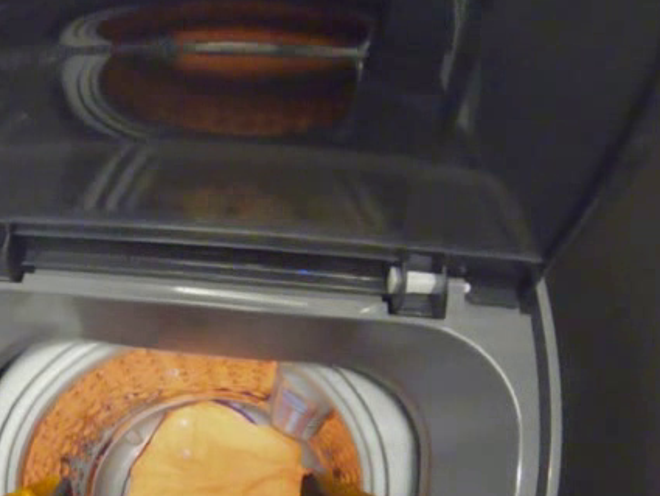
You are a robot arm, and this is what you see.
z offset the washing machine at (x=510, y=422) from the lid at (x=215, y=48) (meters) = 0.062
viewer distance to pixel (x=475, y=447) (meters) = 0.216
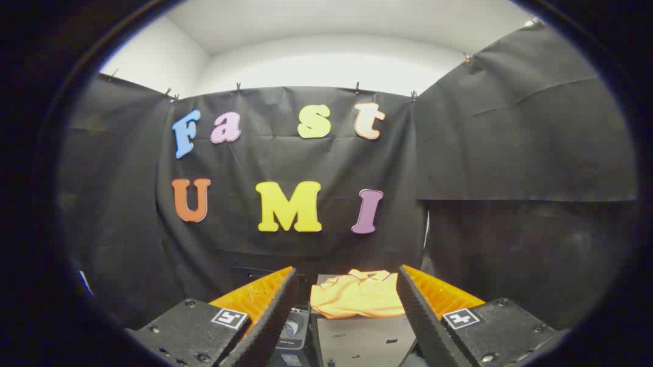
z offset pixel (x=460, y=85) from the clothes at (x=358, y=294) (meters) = 0.120
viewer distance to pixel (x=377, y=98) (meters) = 1.166
